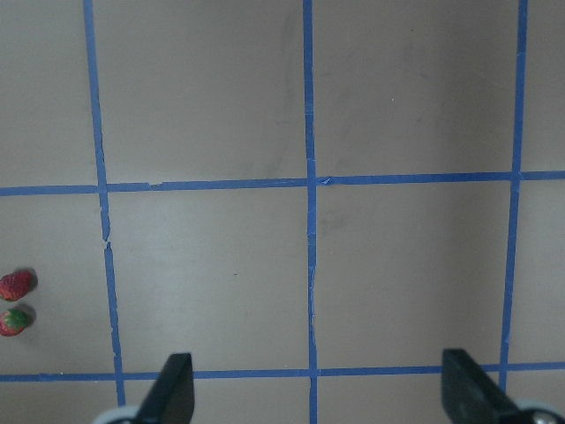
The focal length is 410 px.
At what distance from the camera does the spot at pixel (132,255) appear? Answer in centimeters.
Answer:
48.8 cm.
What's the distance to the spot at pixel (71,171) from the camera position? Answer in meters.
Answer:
0.472 m.
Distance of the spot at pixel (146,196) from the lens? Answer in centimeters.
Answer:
47.7 cm.
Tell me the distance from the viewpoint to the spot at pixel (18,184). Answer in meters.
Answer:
0.475 m.
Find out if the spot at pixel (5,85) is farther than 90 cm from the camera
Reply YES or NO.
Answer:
NO.
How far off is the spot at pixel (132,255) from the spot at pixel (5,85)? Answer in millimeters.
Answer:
237 mm.
